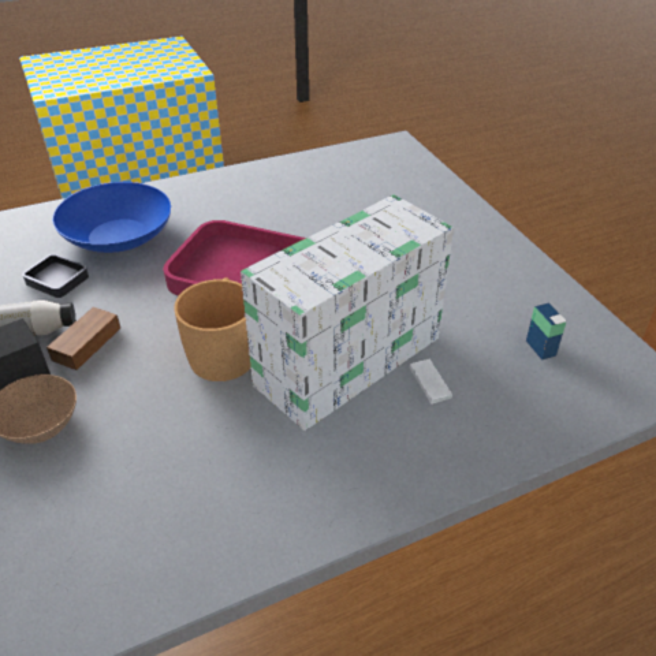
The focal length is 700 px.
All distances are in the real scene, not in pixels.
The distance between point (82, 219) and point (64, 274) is 12.1 cm.
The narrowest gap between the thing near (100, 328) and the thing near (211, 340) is 10.3 cm.
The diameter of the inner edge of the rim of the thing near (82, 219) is 16.5 cm.
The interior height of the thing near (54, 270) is 1.4 cm.
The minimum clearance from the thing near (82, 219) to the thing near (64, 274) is 2.1 cm.
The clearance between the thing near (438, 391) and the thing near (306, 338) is 1.1 cm.
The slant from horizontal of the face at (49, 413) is 0 degrees.
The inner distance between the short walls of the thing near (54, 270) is 6.3 cm.
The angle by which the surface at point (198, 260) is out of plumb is 89 degrees.
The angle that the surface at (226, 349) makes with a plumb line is 2 degrees.
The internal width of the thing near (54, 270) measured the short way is 5.4 cm.
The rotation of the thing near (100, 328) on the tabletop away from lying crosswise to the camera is 65 degrees.
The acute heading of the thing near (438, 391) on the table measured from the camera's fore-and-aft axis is 19 degrees.
